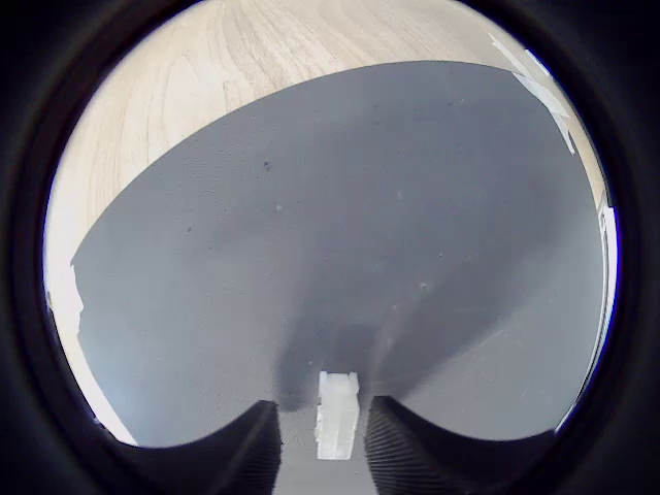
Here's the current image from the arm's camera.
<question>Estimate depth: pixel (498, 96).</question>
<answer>Depth: 9.2cm.</answer>
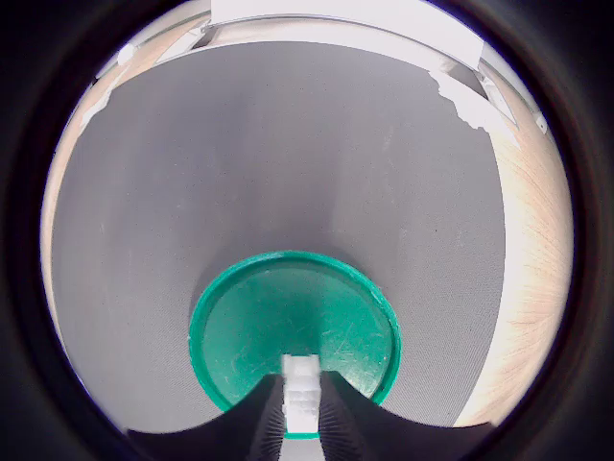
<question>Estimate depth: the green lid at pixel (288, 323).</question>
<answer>Depth: 9.7cm.</answer>
